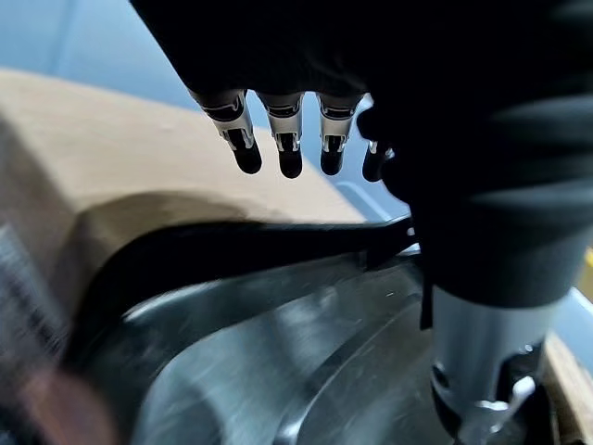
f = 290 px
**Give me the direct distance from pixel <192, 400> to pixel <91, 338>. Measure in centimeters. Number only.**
4.7

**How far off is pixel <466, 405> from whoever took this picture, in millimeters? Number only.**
77

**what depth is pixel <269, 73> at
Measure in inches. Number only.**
2.9

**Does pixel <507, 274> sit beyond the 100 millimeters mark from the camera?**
no

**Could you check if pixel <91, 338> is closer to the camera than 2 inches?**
no

